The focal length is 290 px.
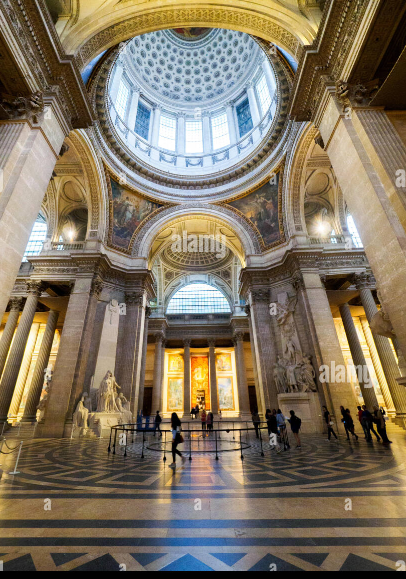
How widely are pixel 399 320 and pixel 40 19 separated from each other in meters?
9.67

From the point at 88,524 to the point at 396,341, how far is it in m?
5.74

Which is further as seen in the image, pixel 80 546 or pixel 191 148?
pixel 191 148

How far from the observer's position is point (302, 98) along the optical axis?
25.2 ft

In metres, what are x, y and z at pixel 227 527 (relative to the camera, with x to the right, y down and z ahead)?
(0.25, 2.42, 3.20)

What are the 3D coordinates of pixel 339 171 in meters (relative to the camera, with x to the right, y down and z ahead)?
(3.31, -2.90, 6.92)

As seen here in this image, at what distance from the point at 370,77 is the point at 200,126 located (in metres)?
21.7

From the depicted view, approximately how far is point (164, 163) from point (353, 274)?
15611 millimetres

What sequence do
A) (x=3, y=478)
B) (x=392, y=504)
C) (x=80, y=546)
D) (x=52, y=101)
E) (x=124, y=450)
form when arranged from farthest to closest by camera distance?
1. (x=124, y=450)
2. (x=52, y=101)
3. (x=3, y=478)
4. (x=392, y=504)
5. (x=80, y=546)

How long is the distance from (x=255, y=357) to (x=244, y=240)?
7.37m

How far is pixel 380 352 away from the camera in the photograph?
15.8m

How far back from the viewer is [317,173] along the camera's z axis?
54.8 ft

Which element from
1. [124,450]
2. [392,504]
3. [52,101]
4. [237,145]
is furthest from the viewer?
[237,145]

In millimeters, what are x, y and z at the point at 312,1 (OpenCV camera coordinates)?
(3153, -8352, 7830)

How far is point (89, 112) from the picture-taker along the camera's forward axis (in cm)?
811

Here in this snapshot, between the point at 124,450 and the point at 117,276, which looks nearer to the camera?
the point at 124,450

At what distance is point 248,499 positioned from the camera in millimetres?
4118

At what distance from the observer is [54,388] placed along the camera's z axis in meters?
13.1

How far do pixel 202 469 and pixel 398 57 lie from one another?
9425 millimetres

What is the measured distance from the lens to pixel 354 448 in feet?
26.9

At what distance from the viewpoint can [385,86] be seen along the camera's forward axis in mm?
5872

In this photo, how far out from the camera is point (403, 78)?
5726mm

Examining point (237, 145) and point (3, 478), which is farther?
point (237, 145)
